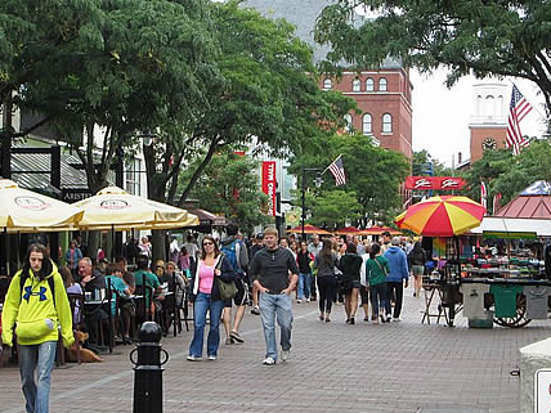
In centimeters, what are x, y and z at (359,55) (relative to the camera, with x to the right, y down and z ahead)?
(163, -290, 2588)

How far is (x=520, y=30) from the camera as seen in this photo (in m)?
21.4

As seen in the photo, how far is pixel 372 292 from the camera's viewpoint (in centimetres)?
2891

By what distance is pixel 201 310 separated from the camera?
752 inches

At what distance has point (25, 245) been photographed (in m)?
38.4

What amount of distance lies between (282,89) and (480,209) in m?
14.8

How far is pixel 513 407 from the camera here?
1377cm

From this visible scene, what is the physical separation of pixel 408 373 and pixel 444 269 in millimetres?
12599

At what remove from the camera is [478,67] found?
2516cm

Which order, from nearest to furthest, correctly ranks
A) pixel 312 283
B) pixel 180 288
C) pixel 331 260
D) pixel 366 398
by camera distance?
pixel 366 398 < pixel 180 288 < pixel 331 260 < pixel 312 283

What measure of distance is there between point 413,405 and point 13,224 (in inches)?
285

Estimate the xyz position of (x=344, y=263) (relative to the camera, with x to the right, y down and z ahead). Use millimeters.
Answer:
(1464, 1204, 28689)

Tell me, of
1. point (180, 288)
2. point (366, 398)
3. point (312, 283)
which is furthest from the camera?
point (312, 283)

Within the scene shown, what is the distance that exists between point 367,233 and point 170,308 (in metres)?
43.6

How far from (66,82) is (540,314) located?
10.8 metres

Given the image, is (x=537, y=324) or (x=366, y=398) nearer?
(x=366, y=398)

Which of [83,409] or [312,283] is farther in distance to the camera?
[312,283]

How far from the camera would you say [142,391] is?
840 centimetres

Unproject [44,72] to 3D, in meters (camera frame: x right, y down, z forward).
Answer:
(-4.45, -2.58, 25.71)

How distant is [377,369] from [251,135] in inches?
942

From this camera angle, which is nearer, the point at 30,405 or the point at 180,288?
the point at 30,405

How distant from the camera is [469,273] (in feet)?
96.8

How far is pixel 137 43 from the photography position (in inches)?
1008
